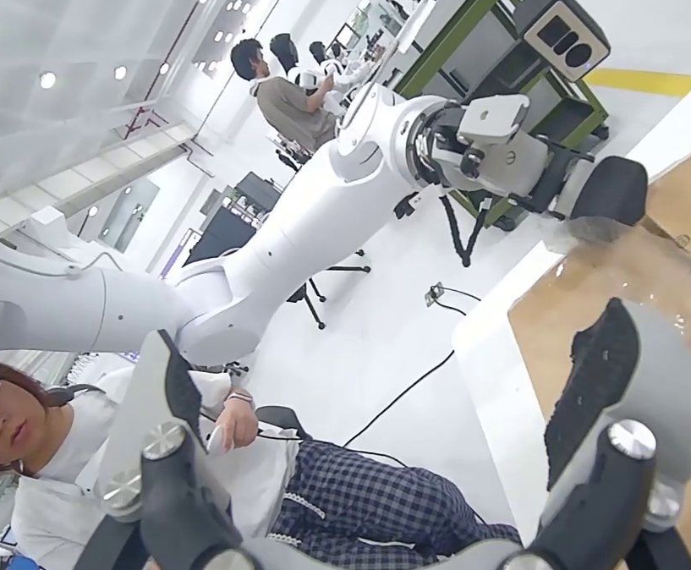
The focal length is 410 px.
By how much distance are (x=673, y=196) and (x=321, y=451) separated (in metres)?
0.84

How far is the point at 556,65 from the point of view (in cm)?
27.9

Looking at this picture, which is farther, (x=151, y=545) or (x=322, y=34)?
(x=322, y=34)

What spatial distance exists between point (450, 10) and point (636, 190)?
1.65 metres

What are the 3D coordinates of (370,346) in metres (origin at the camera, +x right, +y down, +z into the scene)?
(0.127, 0.378, 2.416)

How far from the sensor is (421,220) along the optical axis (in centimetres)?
288.0

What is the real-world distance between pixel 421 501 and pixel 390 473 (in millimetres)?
85

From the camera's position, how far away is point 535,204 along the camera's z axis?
0.906 feet

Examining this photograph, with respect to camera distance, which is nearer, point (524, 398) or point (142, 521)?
point (142, 521)

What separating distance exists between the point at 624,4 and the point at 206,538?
3079 mm

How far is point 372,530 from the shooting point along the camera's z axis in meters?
0.76

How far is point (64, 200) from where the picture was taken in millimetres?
4935

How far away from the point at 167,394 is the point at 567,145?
187.4 centimetres

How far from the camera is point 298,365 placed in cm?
312.1

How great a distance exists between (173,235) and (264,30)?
3.00 m

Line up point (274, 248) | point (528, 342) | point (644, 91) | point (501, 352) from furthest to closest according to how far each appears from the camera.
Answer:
1. point (644, 91)
2. point (501, 352)
3. point (274, 248)
4. point (528, 342)

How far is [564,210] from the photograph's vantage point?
26.7 cm

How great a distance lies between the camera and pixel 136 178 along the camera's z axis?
5521 millimetres

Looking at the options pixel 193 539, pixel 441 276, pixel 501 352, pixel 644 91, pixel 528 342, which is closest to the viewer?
pixel 193 539

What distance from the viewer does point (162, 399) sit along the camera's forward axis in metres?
0.10

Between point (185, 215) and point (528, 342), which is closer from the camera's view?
point (528, 342)

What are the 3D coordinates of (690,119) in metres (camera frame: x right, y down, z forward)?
(0.424, -0.209, 0.447)

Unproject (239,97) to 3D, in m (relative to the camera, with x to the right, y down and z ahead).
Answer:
(-1.403, -2.428, 5.573)
